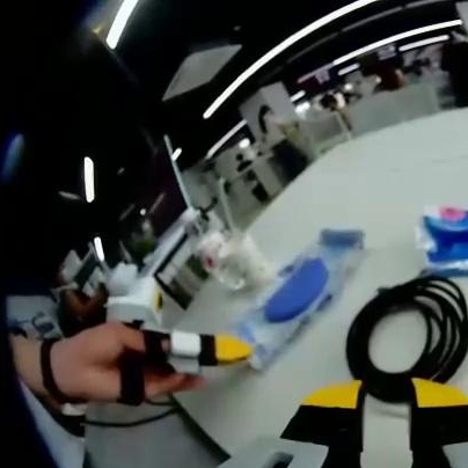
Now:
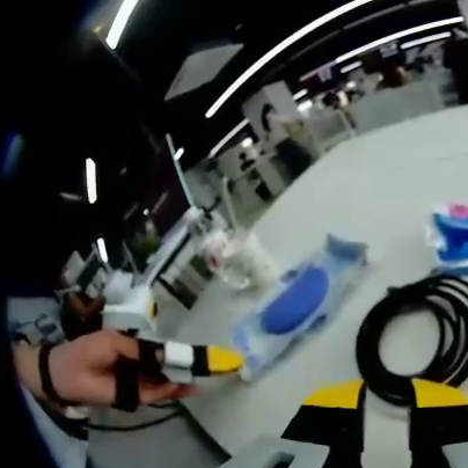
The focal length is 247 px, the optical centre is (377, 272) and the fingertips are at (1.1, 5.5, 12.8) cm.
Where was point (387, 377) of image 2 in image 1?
[377, 374]
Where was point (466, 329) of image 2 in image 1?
[452, 328]
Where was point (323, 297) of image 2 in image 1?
[324, 285]
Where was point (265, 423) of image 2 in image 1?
[264, 421]
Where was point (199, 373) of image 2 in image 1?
[206, 363]
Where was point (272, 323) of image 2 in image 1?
[274, 314]
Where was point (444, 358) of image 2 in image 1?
[431, 355]
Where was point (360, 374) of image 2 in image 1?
[351, 373]
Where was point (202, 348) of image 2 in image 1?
[209, 337]
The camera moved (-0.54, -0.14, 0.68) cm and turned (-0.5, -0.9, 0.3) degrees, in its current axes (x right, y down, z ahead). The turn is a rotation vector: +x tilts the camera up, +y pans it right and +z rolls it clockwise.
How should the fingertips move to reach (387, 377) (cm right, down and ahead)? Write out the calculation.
Same point in image 1: (377, 374)
Lens distortion: small
With the camera's turn undone = (377, 374) rotated by (0.5, 0.9, -0.3) degrees = (381, 371)
Shift in x = 381 - 387 = -6 px, too small to triangulate
Depth by eye ≈ 17.7 cm
Right of the camera ≈ 0.7 cm
Down from the camera ≈ 8.0 cm
From the fingertips = (right, down, depth) - fingertips = (0.7, 8.0, 17.7) - (1.1, 5.5, 12.8) = (-0.4, 2.5, 4.9) cm
Between the fingers? no
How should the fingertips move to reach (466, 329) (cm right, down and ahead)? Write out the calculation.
Same point in image 1: (452, 328)
Lens distortion: small
With the camera's turn undone = (452, 328) rotated by (0.5, 0.9, -0.3) degrees = (456, 326)
Shift in x = 456 - 466 = -10 px
Pixels from centre = 456 - 377 = 79 px
Depth = (focal length * move right - pixels from centre * move ahead) / shift = (247 * (-0.54) - 79 * 0.68) / (-10) = (-133.38 - 53.72) / (-10) = -187.1 / (-10) = 18.7 cm
Right of the camera ≈ 7.1 cm
Down from the camera ≈ 4.6 cm
From the fingertips = (right, down, depth) - fingertips = (7.1, 4.6, 18.7) - (1.1, 5.5, 12.8) = (6.0, -0.9, 5.9) cm
Between the fingers? no
